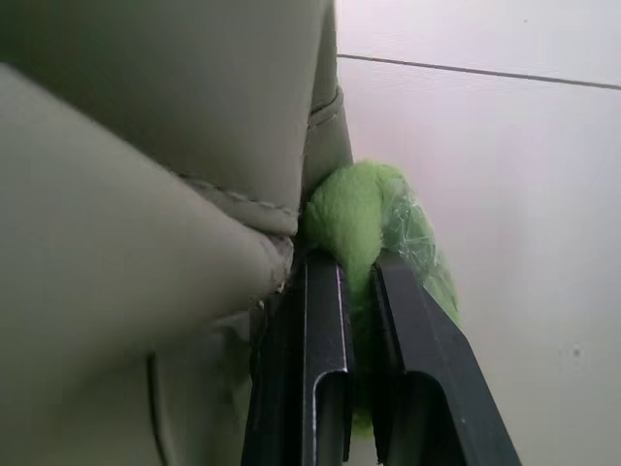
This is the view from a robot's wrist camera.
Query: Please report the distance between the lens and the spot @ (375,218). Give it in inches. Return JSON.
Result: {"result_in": 3.3}
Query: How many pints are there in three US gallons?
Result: There are 24 US pints in three US gallons.
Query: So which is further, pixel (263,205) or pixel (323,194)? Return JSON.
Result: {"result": "pixel (323,194)"}
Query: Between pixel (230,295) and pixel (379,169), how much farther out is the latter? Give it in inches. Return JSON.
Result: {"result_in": 1.2}
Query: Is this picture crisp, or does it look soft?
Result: It looks somewhat soft, with little fine detail.
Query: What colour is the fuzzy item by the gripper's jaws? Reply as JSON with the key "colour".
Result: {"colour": "green"}
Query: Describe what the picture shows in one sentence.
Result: A dark two-jawed gripper is at a soft green object with some clear plastic on it, beside stitched, pale upholstered furniture on a light tiled floor.
